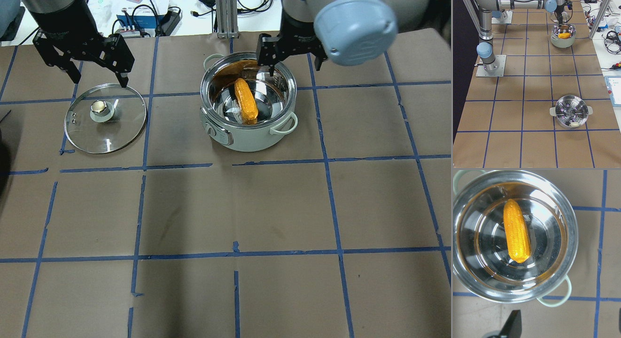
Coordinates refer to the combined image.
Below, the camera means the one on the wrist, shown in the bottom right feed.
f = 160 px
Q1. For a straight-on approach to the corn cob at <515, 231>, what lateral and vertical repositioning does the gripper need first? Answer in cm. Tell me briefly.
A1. Adjust 9.7 centimeters to the left and 8.8 centimeters up.

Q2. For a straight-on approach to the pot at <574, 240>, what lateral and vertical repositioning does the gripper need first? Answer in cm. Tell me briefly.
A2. Adjust 1.9 centimeters to the right and 7.1 centimeters up.

